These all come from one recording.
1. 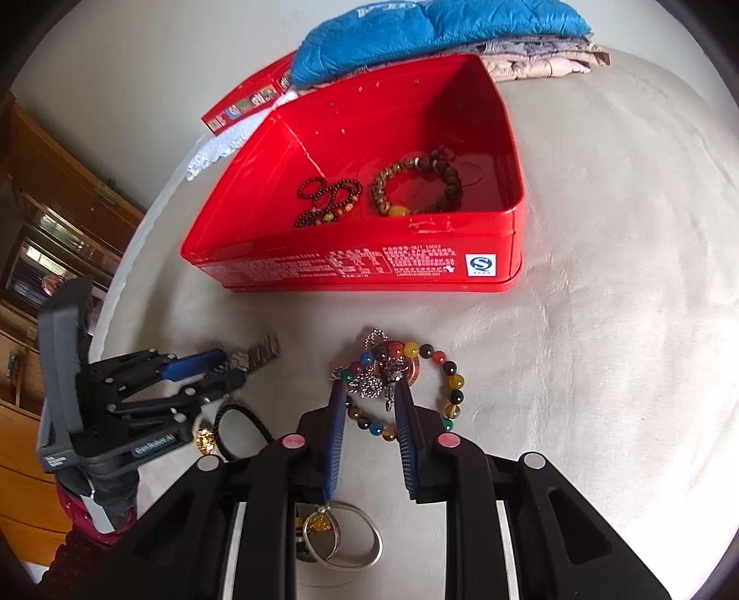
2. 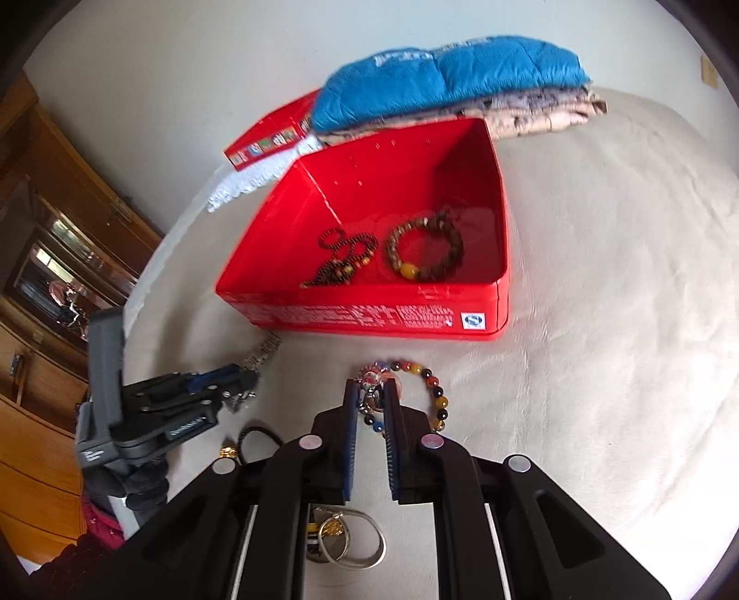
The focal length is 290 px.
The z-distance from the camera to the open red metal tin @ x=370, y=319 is 20.3 centimetres.
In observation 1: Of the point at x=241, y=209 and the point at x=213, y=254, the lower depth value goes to the point at x=213, y=254.
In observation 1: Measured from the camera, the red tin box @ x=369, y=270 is 16.2 centimetres away.
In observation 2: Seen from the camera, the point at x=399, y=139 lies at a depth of 28.7 centimetres.
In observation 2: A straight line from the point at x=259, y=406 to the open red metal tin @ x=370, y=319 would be 13.4 centimetres long.
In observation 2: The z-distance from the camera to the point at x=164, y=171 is 89.7 centimetres.
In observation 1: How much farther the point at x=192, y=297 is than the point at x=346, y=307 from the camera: 8.8 centimetres.
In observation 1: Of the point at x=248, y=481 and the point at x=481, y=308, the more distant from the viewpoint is the point at x=481, y=308.
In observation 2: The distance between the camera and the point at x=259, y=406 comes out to 23.7 centimetres.
